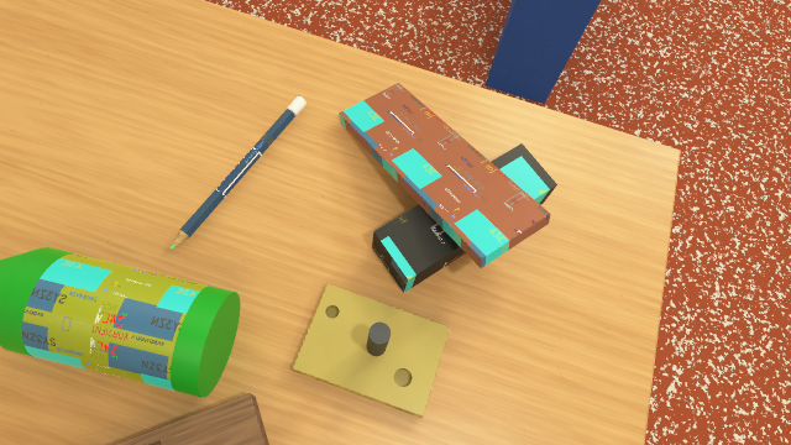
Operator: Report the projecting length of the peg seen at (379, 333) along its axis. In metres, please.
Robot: 0.04
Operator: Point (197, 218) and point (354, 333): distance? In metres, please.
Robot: 0.13
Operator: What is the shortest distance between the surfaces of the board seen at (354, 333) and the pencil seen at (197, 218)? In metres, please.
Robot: 0.10
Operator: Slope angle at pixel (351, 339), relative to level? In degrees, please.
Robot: 0
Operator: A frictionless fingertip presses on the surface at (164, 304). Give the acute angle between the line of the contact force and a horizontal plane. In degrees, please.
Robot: 73
